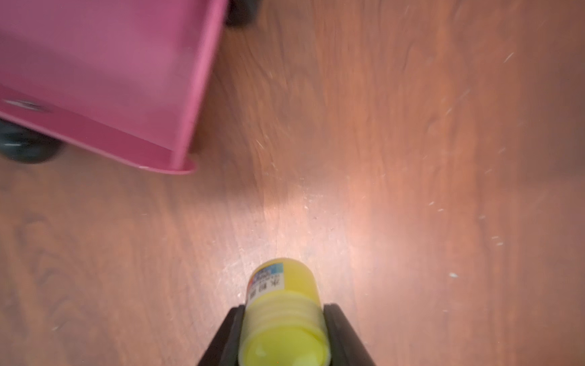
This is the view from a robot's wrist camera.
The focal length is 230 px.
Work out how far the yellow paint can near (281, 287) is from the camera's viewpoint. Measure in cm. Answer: 7.9 cm
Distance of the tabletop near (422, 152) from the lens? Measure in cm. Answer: 17.9 cm
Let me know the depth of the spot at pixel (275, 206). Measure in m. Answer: 0.174 m
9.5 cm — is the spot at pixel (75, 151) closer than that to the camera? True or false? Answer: false
